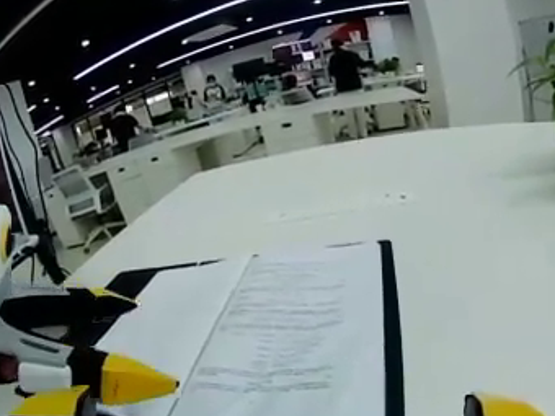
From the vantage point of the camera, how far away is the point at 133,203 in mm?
2856

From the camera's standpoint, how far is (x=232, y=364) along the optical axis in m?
0.30

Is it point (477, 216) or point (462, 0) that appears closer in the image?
point (477, 216)

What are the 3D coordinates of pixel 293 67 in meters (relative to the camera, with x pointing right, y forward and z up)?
(0.236, 4.924, 2.134)

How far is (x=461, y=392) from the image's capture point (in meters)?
0.21

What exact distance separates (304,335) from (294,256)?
16.4 cm

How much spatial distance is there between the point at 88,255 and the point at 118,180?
0.78 meters

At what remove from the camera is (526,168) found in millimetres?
582

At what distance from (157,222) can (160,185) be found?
2.02 m

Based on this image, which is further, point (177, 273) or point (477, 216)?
point (177, 273)

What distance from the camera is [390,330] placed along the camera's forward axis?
0.30 meters

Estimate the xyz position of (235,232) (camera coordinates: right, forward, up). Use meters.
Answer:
(-0.077, 0.632, -0.045)

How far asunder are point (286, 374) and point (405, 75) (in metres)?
5.40

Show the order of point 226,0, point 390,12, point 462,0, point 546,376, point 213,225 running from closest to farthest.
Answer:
point 546,376 < point 213,225 < point 462,0 < point 226,0 < point 390,12

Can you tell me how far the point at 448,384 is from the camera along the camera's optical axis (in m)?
0.22

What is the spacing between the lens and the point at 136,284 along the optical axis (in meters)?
0.54

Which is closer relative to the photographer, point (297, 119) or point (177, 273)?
point (177, 273)

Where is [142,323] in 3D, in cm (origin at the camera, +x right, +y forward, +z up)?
(-17.9, 41.4, -15.0)

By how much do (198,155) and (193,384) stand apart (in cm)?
305.5

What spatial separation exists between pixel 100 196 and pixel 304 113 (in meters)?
2.07

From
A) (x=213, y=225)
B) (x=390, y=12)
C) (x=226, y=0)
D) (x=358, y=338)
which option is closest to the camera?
(x=358, y=338)

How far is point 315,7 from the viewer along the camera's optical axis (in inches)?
225.86

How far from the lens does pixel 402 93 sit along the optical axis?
2.52 metres
